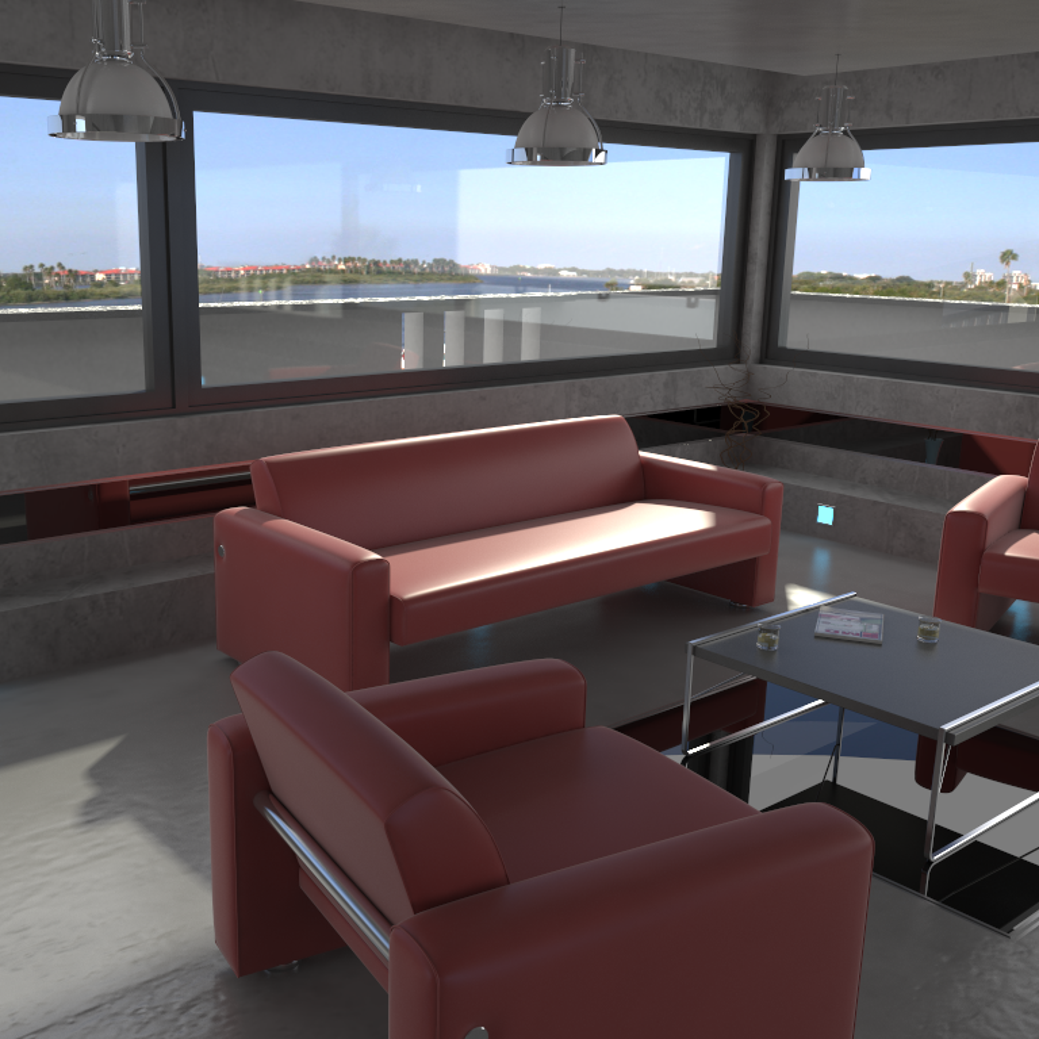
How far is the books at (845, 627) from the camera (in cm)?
442.3
